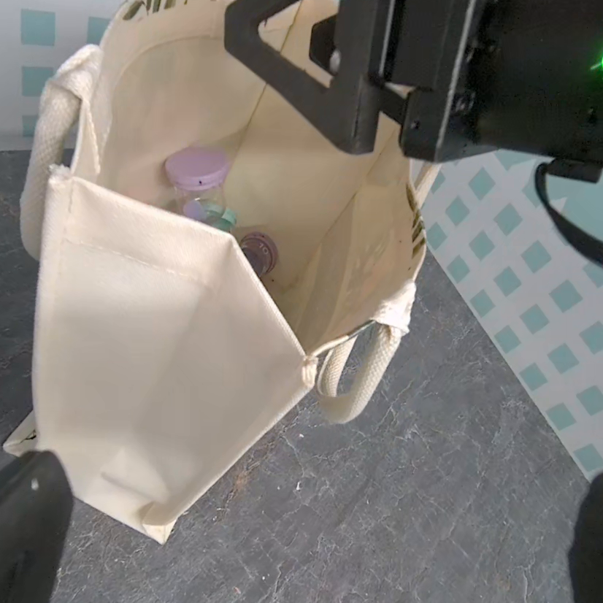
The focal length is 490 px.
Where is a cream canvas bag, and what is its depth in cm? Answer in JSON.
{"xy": [178, 351], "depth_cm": 22.6}
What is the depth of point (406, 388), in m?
0.578
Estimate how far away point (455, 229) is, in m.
0.691
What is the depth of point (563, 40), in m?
0.152
